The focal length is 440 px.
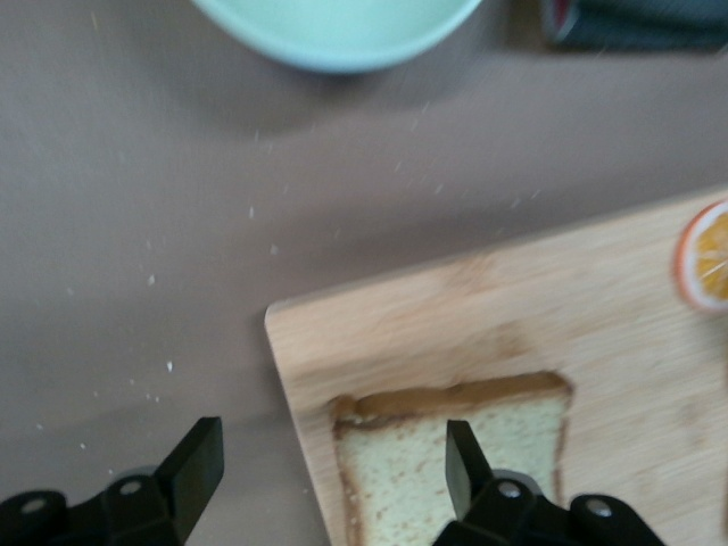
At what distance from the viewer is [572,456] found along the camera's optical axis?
0.785 ft

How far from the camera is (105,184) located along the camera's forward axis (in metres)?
0.182

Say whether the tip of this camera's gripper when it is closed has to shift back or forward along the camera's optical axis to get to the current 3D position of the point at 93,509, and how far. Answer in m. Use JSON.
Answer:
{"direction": "back", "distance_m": 0.057}

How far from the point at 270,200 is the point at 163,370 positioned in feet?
0.303

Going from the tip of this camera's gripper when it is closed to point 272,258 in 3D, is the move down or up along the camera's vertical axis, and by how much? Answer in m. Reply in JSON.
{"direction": "up", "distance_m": 0.067}

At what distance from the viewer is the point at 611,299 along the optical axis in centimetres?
22.1

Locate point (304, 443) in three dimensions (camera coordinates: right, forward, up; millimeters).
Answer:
(-30, 210, -80)

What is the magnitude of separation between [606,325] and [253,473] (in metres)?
0.195

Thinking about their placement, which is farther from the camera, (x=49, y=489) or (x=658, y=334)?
(x=658, y=334)

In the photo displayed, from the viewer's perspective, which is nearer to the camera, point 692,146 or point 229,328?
point 229,328

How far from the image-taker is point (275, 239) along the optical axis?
0.199 meters

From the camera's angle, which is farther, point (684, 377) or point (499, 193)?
point (684, 377)

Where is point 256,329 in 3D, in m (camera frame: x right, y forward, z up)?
(-0.052, 0.206, -0.025)

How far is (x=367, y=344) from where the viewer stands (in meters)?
0.204

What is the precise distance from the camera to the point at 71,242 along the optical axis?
184 mm

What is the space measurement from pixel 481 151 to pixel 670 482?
224 mm

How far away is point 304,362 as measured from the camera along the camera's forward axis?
0.200m

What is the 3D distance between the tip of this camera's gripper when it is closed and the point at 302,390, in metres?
0.044

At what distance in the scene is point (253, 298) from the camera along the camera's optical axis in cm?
20.3

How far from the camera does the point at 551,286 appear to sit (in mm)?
214

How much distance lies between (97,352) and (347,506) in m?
0.134

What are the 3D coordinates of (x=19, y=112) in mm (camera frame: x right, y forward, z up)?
(-136, 172, 64)

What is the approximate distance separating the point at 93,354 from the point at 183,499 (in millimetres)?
106

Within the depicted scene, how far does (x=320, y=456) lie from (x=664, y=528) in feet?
0.714

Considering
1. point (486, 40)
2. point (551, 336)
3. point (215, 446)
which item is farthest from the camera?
point (551, 336)

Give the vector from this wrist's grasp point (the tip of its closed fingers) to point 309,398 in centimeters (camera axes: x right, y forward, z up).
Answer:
(-1.6, 4.1, 0.2)

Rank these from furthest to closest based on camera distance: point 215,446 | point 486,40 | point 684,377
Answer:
point 684,377 > point 486,40 > point 215,446
